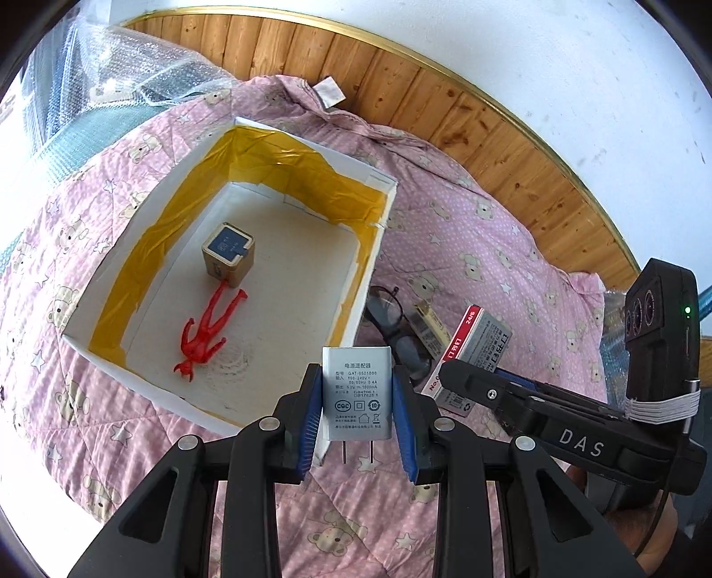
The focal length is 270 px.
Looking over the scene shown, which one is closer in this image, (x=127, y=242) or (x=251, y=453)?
(x=251, y=453)

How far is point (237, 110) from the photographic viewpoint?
402 millimetres

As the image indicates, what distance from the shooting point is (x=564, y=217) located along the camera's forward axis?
48.6 centimetres

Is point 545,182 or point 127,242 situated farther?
point 545,182

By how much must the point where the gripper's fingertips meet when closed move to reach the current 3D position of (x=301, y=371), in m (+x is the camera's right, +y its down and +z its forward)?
(-0.061, 0.045, 0.163)

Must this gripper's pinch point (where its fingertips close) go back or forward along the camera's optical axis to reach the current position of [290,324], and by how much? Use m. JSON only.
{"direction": "forward", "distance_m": 0.181}

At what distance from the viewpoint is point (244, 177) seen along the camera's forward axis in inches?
13.47

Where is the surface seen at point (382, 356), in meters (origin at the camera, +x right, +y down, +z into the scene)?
(0.011, 0.024, 0.115)

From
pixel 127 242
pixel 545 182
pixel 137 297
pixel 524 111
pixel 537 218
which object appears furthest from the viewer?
pixel 537 218

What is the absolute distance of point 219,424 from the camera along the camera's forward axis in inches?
6.03

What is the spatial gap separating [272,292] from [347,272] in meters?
0.10

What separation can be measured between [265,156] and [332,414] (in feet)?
1.07

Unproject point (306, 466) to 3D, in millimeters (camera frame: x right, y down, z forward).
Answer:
(-15, 50, 70)

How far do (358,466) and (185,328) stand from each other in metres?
0.24

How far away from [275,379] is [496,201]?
0.57 m

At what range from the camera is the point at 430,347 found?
331mm

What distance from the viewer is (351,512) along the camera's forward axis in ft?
0.79

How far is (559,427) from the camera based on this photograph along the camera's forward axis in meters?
0.08

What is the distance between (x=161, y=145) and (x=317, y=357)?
1.399 ft

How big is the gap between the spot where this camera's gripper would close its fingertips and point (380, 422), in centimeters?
2.9

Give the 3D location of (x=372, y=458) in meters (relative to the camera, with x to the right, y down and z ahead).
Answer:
(0.019, 0.182, 0.277)

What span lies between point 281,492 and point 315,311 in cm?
21.7

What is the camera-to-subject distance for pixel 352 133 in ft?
1.62

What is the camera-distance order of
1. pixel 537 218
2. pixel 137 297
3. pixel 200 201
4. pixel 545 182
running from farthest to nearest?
1. pixel 537 218
2. pixel 545 182
3. pixel 200 201
4. pixel 137 297

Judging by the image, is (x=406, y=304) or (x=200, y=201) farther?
(x=406, y=304)

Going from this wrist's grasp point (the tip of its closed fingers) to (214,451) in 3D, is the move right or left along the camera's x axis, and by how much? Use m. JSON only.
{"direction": "left", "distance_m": 0.043}

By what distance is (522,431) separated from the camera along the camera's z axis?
90 mm
